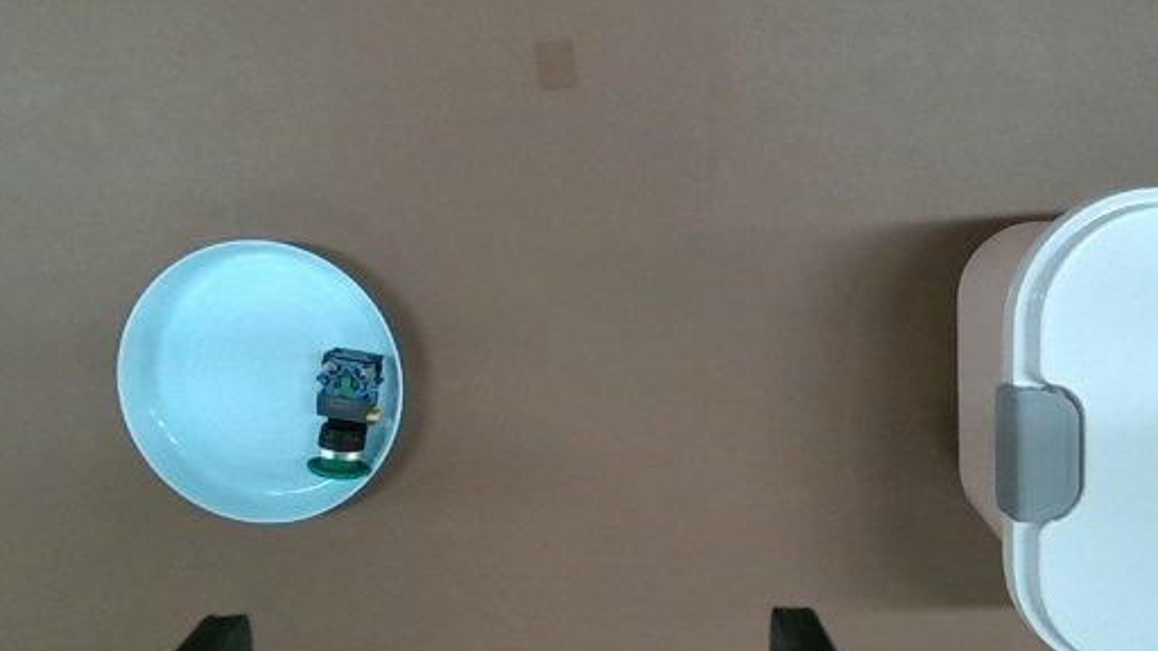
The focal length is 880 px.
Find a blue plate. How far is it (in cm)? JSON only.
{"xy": [215, 389], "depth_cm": 57.3}
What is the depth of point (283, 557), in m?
0.590
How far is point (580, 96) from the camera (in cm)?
54.2
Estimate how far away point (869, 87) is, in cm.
53.4
